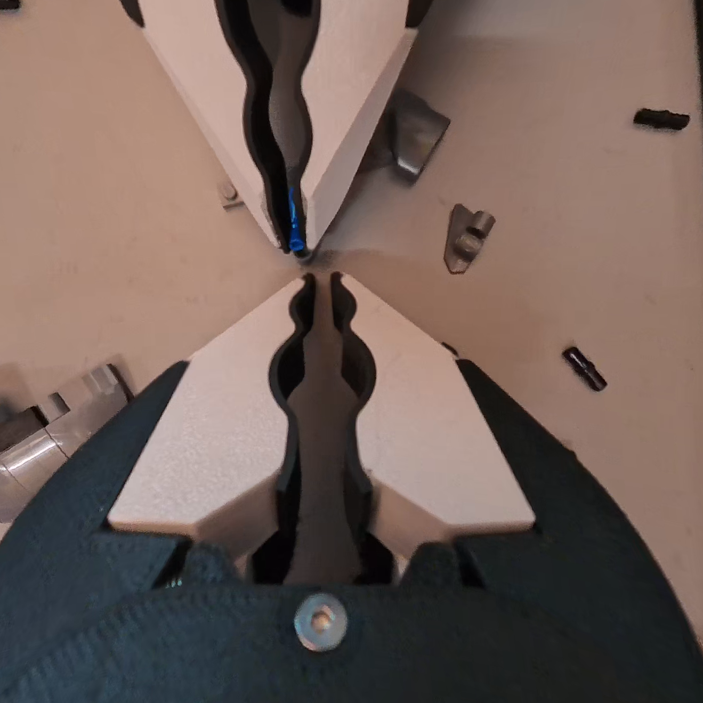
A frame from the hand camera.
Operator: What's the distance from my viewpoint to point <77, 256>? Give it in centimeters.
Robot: 15.2 centimeters
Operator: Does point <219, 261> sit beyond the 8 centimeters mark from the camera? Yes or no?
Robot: yes
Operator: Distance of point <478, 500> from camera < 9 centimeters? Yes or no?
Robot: yes
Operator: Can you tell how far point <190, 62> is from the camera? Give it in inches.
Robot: 3.7 inches
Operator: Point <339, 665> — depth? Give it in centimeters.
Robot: 4.8 centimeters
